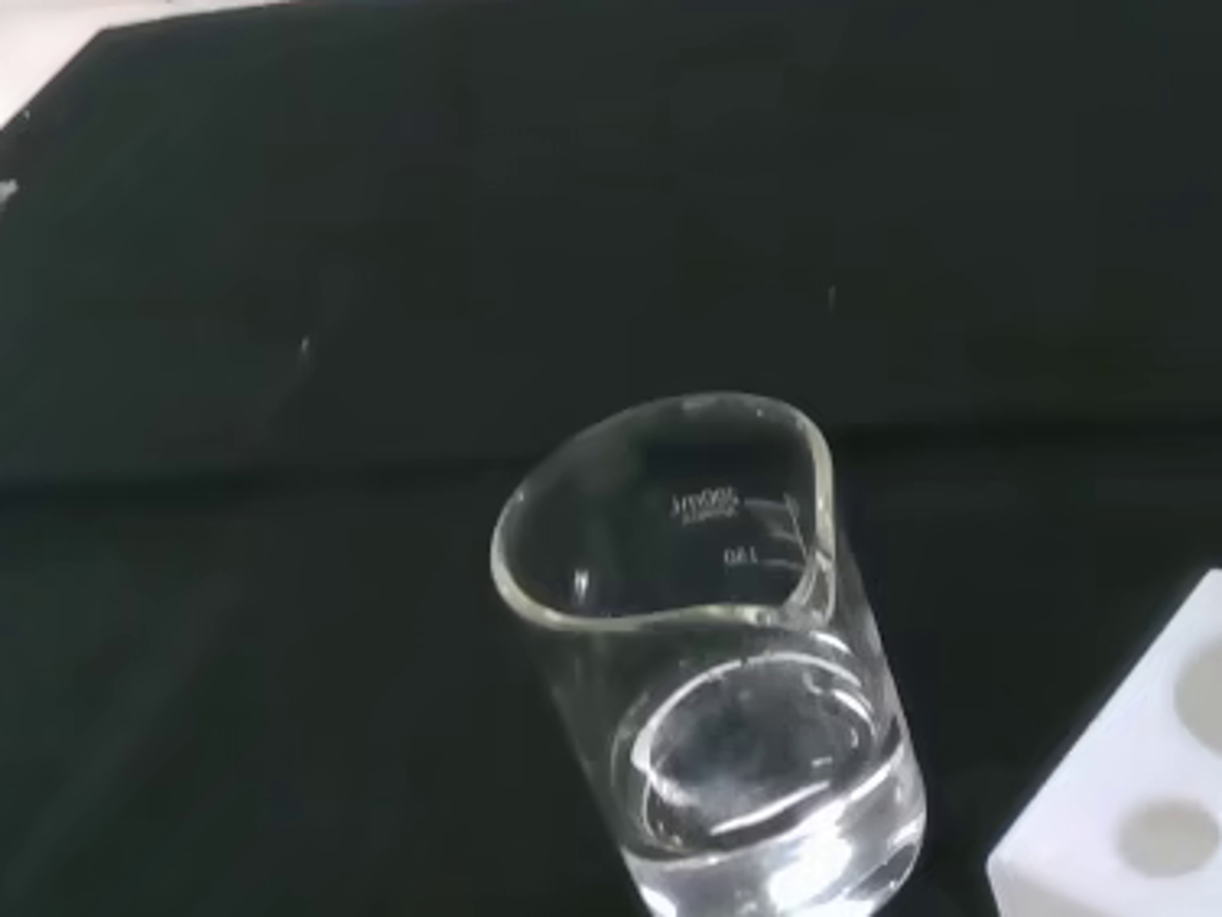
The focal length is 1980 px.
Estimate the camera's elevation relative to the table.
The camera is at 331 mm.
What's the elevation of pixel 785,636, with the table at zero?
It's 82 mm up.
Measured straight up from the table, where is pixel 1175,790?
It's 88 mm up.
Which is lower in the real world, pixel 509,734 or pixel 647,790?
Pixel 509,734 is lower.
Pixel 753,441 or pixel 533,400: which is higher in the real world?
It's pixel 753,441.
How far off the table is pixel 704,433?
Its height is 91 mm.
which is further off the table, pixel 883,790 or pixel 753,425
Pixel 753,425 is higher.
